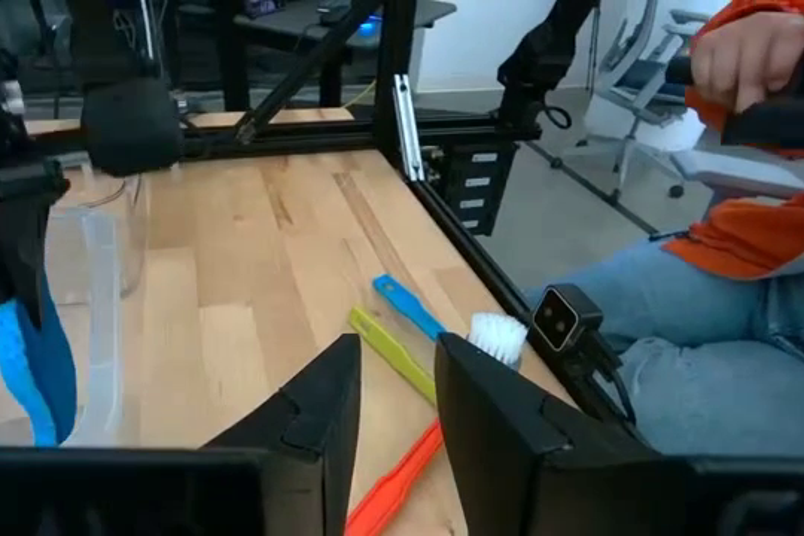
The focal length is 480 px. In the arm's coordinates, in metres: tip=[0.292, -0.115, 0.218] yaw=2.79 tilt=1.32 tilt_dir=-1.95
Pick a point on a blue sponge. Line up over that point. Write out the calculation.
Blue sponge: pixel (34, 356)
Spot straight below the gripper: below the image
Error right in the image ≈ -0.162 m
Error up in the image ≈ 0.093 m
Image right, in the arm's axes = (cos(yaw), sin(yaw)) = (cos(2.79), sin(2.79)) = (-0.939, 0.344)
Image up, in the arm's axes = (-sin(yaw), cos(yaw)) = (-0.344, -0.939)
Move = error right × image right + error up × image up = -0.162 × (-0.939, 0.344) + 0.093 × (-0.344, -0.939) = (0.120, -0.143) m
New position = tip + move = (0.292, -0.115) + (0.120, -0.143) = (0.412, -0.258) m
Distance to move = √(0.120² + (-0.143)²) = 0.187 m
Lined up before moving (within 0.02 m)? 0.187 ≥ 0.02, so no
